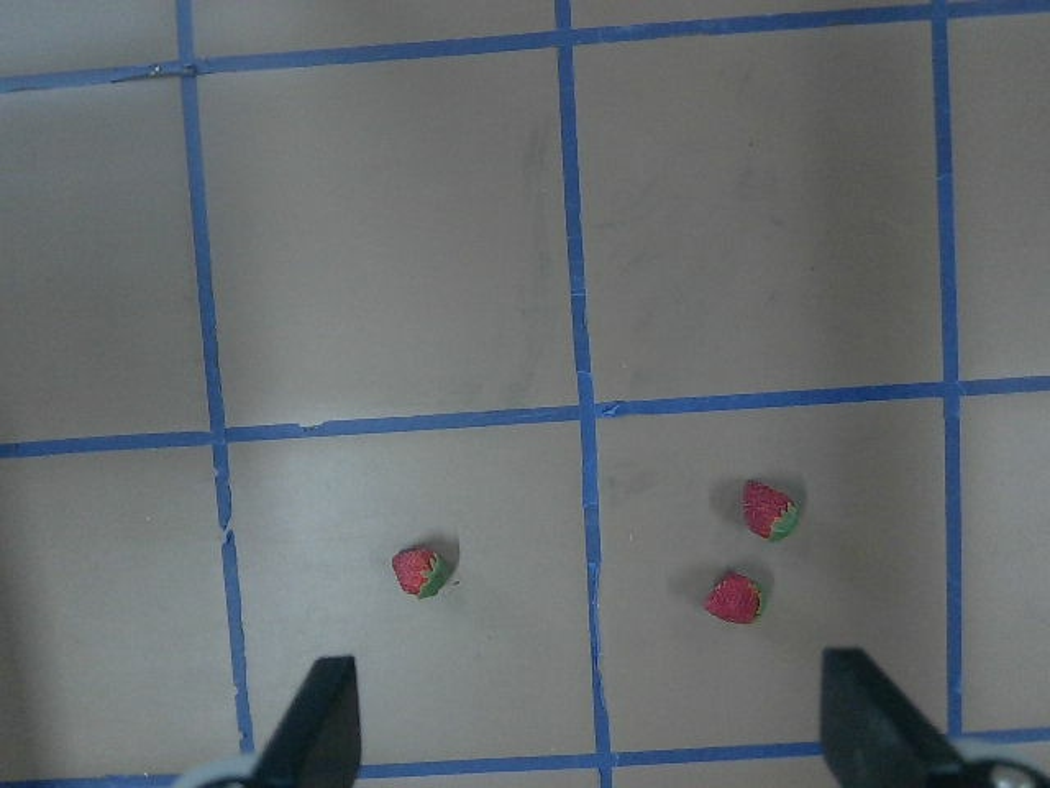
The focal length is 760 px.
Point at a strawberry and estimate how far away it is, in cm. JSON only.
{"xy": [771, 513], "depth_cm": 47.2}
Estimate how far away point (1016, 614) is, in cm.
50.4
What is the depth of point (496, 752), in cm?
51.8
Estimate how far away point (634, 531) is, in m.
0.505
